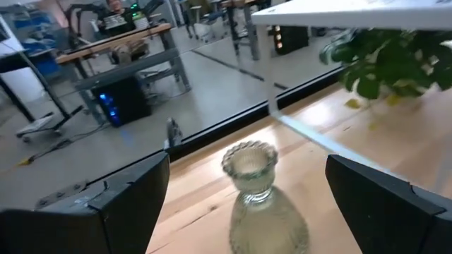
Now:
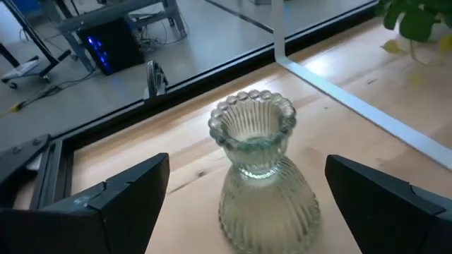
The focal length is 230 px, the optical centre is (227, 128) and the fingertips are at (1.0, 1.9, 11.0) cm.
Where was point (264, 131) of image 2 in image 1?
[257, 167]
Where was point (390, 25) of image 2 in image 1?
[349, 88]
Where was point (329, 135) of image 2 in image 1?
[314, 173]
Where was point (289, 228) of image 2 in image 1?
[285, 245]
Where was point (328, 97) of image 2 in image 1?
[312, 142]
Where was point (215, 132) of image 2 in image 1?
[226, 168]
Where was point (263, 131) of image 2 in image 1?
[257, 167]
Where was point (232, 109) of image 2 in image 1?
[237, 154]
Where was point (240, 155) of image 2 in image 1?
[243, 183]
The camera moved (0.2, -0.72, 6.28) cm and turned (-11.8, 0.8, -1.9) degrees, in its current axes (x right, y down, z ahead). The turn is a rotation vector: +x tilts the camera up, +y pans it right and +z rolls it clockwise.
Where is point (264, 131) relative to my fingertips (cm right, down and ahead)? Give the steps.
Same point in image 1: (257, 167)
Lens distortion: small, but the point shifts too little to triangulate reliably
Estimated depth ≈ 11.9 cm
Right of the camera = (x - centre x) * depth / focal length = (264 - 227) * 11.9 / 230 = 1.9 cm
Down from the camera = (y - centre y) * depth / focal length = (131 - 128) * 11.9 / 230 = 0.2 cm
Offset = (right, down, depth) - fingertips = (1.9, 0.2, 11.9) - (1.0, 1.9, 11.0) = (0.9, -1.7, 0.9) cm
Between the fingers? maybe
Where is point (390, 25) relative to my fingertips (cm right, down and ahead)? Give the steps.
Same point in image 1: (349, 88)
Lens distortion: small
With the camera's turn undone = (349, 88) rotated by (11.8, -0.8, 1.9) degrees = (354, 42)
Shift in x = 354 - 390 = -36 px
Pixels from centre = 354 - 227 = 127 px
Depth = (focal length * move right - pixels from centre * move ahead) / shift = (230 * 0.2 - 127 * 6.28) / (-36) = (46 - 797.56) / (-36) = -751.56 / (-36) = 20.9 cm
Right of the camera ≈ 15.0 cm
Down from the camera ≈ -9.5 cm
Offset = (right, down, depth) - fingertips = (15.0, -9.5, 20.9) - (1.0, 1.9, 11.0) = (14.0, -11.4, 9.9) cm
Between the fingers? no
